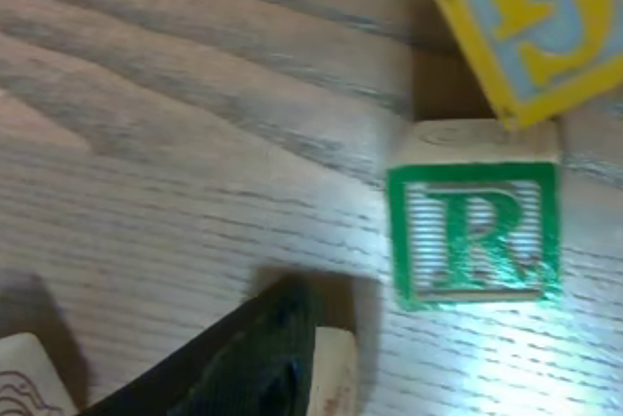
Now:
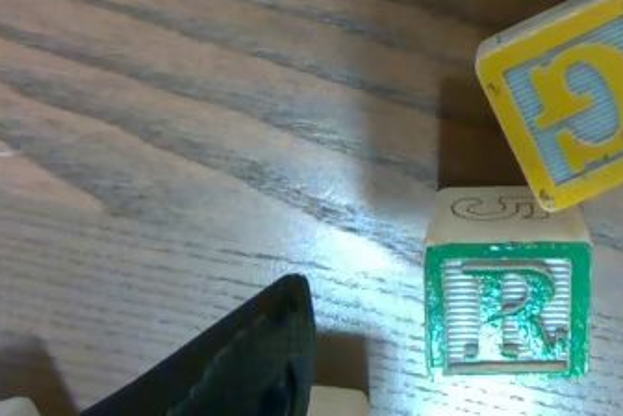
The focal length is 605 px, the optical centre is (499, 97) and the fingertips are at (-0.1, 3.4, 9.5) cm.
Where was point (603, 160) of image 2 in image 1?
[568, 73]
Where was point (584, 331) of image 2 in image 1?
[558, 259]
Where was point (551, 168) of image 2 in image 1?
[513, 82]
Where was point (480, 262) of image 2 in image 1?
[443, 185]
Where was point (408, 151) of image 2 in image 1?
[383, 82]
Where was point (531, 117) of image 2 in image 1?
[489, 29]
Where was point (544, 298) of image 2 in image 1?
[512, 222]
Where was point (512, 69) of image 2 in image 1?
out of view
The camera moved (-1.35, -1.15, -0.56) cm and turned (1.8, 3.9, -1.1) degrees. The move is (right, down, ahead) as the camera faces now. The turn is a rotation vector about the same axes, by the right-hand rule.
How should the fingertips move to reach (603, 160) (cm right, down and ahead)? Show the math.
In image 1: (568, 73)
Lens distortion: small
Corrected for the turn = (568, 73) rotated by (-1.8, -3.9, 1.1) degrees = (527, 93)
Disparity in x = 527 − 603 = -76 px
Pixels from centre = 527 − 499 = 28 px
Depth = (focal length × move right − pixels from centre × move ahead) / disparity = (605 × (-1.35) − 28 × (-0.56)) / (-76) = (-816.75 − (-15.68)) / (-76) = -801.07 / (-76) = 10.5 cm
Right of the camera = (x − centre x) × depth / focal length = (603 − 499) × 10.5 / 605 = 1.8 cm
Down from the camera = (y − centre y) × depth / focal length = (160 − 97) × 10.5 / 605 = 1.1 cm
Offset = (right, down, depth) − fingertips = (1.8, 1.1, 10.5) − (-0.1, 3.4, 9.5) = (1.9, -2.3, 1.0) cm
Between the fingers? no
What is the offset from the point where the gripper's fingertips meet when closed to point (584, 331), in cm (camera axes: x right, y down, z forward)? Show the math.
In image 1: (558, 259)
Lens distortion: small
Corrected for the turn = (558, 259) rotated by (-1.8, -3.9, 1.1) degrees = (514, 280)
Disparity in x = 514 − 584 = -70 px
Pixels from centre = 514 − 499 = 15 px
Depth = (focal length × move right − pixels from centre × move ahead) / disparity = (605 × (-1.35) − 15 × (-0.56)) / (-70) = (-816.75 − (-8.4)) / (-70) = -808.35 / (-70) = 11.5 cm
Right of the camera = (x − centre x) × depth / focal length = (584 − 499) × 11.5 / 605 = 1.6 cm
Down from the camera = (y − centre y) × depth / focal length = (331 − 97) × 11.5 / 605 = 4.4 cm
Offset = (right, down, depth) − fingertips = (1.6, 4.4, 11.5) − (-0.1, 3.4, 9.5) = (1.7, 1.0, 2.0) cm
Between the fingers? no
